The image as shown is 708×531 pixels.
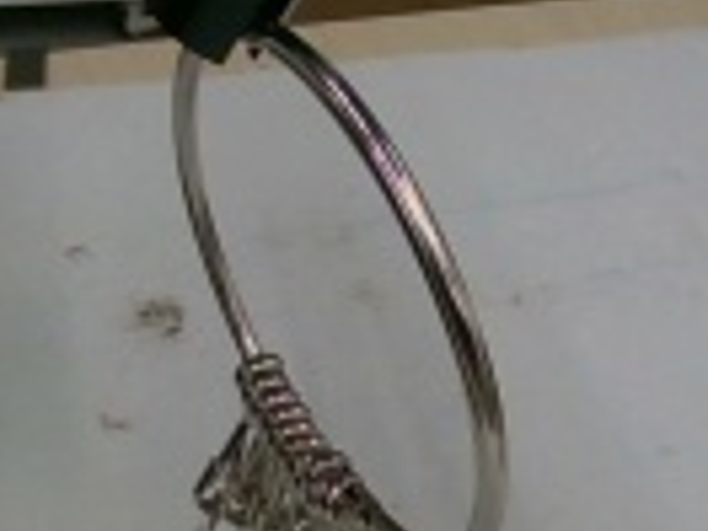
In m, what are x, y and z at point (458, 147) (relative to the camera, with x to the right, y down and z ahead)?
(0.044, -0.049, 0.515)

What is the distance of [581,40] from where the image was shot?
64.0 cm

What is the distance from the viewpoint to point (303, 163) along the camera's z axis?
49.9 cm

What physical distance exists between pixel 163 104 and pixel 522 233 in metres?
0.18

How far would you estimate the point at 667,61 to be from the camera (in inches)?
23.26

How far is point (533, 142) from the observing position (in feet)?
1.71

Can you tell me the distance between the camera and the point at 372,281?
1.412 feet

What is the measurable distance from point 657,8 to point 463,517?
426 mm

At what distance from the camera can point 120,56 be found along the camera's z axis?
1.996ft

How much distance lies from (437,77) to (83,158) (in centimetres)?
17.5

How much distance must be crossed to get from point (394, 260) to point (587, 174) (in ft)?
0.34

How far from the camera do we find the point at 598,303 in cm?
42.3

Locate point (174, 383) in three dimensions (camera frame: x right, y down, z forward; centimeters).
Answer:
(-5.9, 3.9, 37.8)

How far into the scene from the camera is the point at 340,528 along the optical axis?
23.5 cm

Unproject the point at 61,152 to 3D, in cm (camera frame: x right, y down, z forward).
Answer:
(-12.5, -4.7, 49.9)

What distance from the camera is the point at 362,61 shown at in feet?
1.95
